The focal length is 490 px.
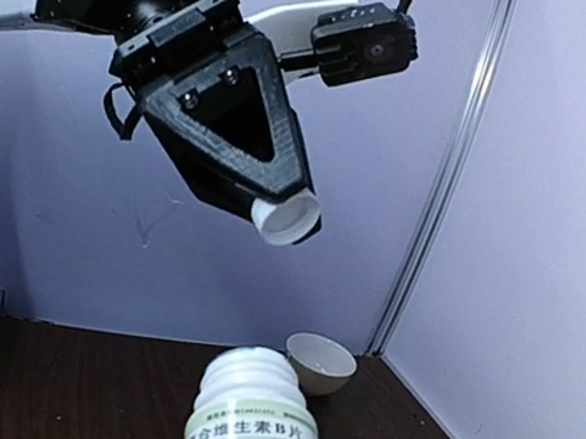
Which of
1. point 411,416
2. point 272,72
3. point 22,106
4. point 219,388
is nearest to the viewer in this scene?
point 219,388

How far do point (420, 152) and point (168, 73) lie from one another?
72.4cm

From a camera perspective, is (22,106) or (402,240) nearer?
(22,106)

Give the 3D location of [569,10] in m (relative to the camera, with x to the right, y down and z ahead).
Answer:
(0.483, -0.356, 0.699)

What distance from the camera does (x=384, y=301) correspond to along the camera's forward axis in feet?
3.191

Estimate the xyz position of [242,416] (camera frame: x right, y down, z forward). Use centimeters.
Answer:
(-0.9, 3.8, 8.7)

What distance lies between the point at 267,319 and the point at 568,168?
580 mm

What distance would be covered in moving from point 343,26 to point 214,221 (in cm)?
57.2

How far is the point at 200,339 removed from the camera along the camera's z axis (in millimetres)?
843

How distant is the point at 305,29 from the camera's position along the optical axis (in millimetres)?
248

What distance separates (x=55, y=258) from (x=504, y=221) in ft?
2.418

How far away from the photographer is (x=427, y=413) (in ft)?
2.566

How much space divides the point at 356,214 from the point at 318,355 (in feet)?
0.849

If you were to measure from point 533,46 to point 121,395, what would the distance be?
868 mm

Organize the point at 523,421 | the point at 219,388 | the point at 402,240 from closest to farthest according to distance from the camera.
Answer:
the point at 219,388 → the point at 523,421 → the point at 402,240

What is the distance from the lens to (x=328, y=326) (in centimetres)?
94.0

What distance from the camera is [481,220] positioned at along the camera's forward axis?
2.725ft

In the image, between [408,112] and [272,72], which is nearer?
[272,72]

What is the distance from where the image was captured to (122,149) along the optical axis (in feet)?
2.224

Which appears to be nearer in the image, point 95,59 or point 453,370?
point 95,59

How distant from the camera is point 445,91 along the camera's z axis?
85.2cm

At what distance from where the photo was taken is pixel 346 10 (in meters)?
0.239

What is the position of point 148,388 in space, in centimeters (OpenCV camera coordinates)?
(-19.2, 22.8, 61.1)
